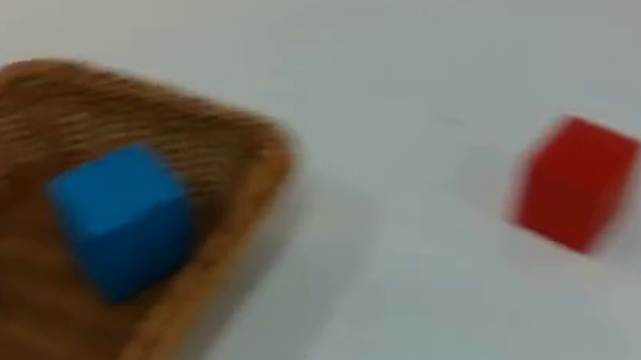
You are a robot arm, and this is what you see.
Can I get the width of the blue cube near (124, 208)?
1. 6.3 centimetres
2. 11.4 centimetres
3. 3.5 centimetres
1.

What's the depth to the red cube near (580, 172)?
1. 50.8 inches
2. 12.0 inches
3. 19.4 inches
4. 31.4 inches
3.

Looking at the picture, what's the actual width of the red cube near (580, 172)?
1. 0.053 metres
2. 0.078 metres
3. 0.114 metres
1.

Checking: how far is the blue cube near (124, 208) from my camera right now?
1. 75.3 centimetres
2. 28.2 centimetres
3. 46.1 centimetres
3.

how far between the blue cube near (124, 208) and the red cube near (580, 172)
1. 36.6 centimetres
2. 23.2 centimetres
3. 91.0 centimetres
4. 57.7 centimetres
2.

